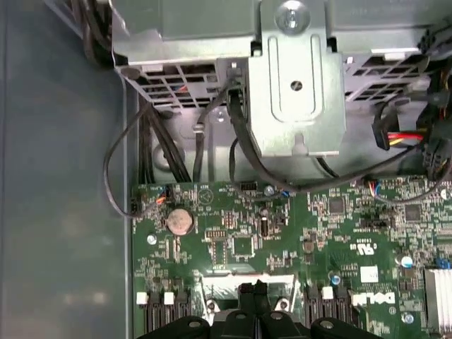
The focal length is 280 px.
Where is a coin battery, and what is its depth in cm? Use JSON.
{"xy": [180, 222], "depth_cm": 21.7}
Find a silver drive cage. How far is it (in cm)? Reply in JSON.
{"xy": [296, 92], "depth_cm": 14.2}
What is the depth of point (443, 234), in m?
0.212
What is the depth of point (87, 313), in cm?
16.2
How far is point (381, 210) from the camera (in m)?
0.216
